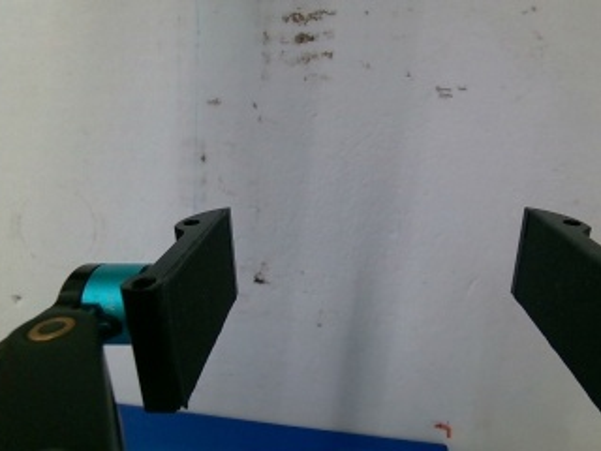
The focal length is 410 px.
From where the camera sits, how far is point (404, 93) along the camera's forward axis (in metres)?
0.213

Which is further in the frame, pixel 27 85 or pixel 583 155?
pixel 27 85

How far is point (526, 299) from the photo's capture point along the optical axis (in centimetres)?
10.3

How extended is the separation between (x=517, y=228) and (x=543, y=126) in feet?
0.180

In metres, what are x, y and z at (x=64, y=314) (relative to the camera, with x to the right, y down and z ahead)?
(-0.040, 0.015, 0.072)

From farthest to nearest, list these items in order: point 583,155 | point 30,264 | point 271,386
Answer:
point 30,264 → point 271,386 → point 583,155

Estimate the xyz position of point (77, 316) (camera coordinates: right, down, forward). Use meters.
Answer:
(-0.037, 0.015, 0.072)

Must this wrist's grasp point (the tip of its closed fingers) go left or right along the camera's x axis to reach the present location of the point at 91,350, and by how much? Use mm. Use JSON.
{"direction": "left", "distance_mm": 52}

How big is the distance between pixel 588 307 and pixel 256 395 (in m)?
0.204

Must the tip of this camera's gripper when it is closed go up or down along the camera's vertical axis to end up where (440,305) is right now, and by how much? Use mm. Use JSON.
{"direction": "down", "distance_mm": 38}

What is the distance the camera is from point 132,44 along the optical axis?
0.238m

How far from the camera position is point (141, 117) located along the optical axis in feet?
0.789

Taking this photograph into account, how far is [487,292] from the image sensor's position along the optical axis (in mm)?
213

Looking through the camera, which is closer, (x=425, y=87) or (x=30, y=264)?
(x=425, y=87)

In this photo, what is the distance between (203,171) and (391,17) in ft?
0.434

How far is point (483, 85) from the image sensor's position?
0.673ft

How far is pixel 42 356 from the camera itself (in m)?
0.063

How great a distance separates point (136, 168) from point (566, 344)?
22.9cm

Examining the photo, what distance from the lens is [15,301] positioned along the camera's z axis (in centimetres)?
26.5

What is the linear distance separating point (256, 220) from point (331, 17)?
0.386 feet

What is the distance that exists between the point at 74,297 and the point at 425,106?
0.187 metres

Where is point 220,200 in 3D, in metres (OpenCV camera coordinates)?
(-0.044, -0.014, 0.236)

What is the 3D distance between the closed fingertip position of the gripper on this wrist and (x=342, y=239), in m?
0.114

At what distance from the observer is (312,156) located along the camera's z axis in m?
0.224

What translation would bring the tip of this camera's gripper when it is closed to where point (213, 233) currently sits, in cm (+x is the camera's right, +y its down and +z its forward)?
(-4.1, -0.4, -1.4)

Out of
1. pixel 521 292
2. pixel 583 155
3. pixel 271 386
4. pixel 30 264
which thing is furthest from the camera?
pixel 30 264

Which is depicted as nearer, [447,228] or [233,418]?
[447,228]
